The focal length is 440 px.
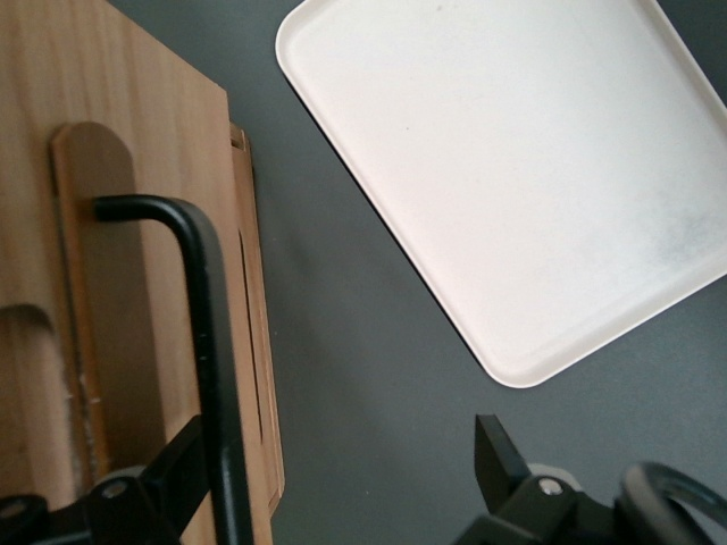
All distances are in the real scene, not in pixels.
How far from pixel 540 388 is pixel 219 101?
34.0 cm

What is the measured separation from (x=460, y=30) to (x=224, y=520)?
0.380 metres

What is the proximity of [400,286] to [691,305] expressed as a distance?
0.802ft

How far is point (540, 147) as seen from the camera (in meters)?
0.364

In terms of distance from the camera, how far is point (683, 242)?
35.9 centimetres

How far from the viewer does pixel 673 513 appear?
0.086 metres

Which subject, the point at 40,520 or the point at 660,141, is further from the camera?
the point at 660,141

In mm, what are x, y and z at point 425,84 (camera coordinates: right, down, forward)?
(47, -159, 369)

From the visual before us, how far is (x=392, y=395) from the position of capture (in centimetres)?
40.3

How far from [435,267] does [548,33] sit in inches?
8.35

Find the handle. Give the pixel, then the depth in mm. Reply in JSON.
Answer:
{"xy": [206, 307], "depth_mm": 124}

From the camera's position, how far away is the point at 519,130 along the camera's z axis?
0.364 m

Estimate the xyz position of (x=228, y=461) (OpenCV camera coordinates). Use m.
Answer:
(-0.040, 0.053, 0.123)

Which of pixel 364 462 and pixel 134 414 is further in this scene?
pixel 364 462

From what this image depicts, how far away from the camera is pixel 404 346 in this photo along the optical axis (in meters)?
0.396

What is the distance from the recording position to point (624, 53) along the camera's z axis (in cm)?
34.8

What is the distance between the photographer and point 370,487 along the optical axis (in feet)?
1.365

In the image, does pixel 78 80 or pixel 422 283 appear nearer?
pixel 78 80
